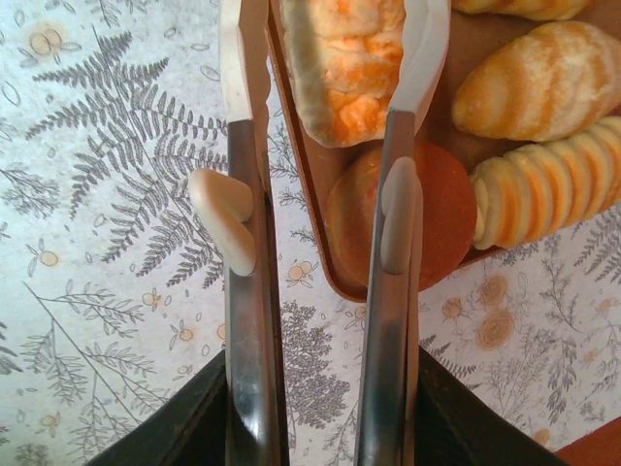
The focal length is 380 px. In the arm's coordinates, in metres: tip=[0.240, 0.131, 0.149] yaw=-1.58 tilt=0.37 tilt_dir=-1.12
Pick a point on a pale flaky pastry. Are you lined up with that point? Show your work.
Pale flaky pastry: at (343, 50)
Going straight down, the gripper lands at: (319, 363)
Offset right in the picture ≈ 0.046 m
Offset up in the picture ≈ 0.087 m
Picture right, in the arm's axes = (cos(yaw), sin(yaw)) = (cos(-1.58), sin(-1.58)) = (-0.009, -1.000)
Picture up, in the arm's axes = (-sin(yaw), cos(yaw)) = (1.000, -0.009)
Move = offset right × picture right + offset up × picture up = 0.046 × (-0.009, -1.000) + 0.087 × (1.000, -0.009) = (0.087, -0.047) m
New position = tip + move = (0.240, 0.131) + (0.087, -0.047) = (0.327, 0.084) m
Distance to move = √(0.087² + (-0.047)²) = 0.099 m
Lined up (within 0.02 m)? 0.099 ≥ 0.02, so no
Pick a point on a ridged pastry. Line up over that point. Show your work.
Ridged pastry: at (548, 84)
Going straight down, the gripper lands at: (319, 363)
Offset right in the picture ≈ 0.173 m
Offset up in the picture ≈ 0.075 m
Picture right, in the arm's axes = (cos(yaw), sin(yaw)) = (cos(-1.58), sin(-1.58)) = (-0.009, -1.000)
Picture up, in the arm's axes = (-sin(yaw), cos(yaw)) = (1.000, -0.009)
Move = offset right × picture right + offset up × picture up = 0.173 × (-0.009, -1.000) + 0.075 × (1.000, -0.009) = (0.073, -0.174) m
New position = tip + move = (0.240, 0.131) + (0.073, -0.174) = (0.313, -0.043) m
Distance to move = √(0.073² + (-0.174)²) = 0.189 m
Lined up before the move (within 0.02 m)? 0.189 ≥ 0.02, so no
